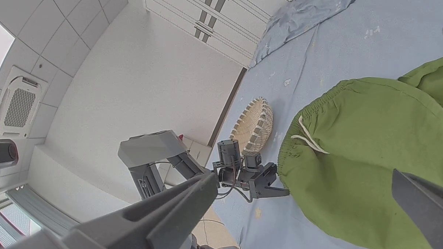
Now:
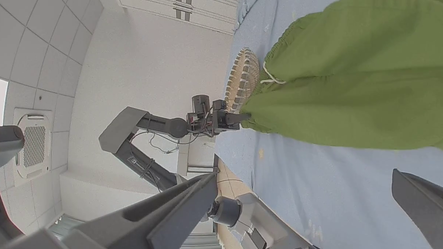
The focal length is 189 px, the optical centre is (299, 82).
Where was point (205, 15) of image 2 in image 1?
[223, 42]
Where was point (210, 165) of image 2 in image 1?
hidden
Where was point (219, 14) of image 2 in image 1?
[236, 45]
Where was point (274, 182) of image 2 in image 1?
[269, 247]
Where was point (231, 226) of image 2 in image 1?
out of view
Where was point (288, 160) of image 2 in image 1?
[291, 232]
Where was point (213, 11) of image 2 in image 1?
[232, 41]
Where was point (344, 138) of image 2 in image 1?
[365, 236]
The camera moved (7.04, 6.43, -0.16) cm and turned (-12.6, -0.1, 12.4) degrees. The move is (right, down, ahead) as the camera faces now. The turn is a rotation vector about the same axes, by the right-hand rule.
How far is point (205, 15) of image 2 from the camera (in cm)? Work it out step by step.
Same point in image 1: (223, 42)
Lens distortion: too large to triangulate
Depth ≈ 211.9 cm
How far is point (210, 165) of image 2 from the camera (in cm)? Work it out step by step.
Same point in image 1: hidden, so can't triangulate
Depth ≈ 319.3 cm
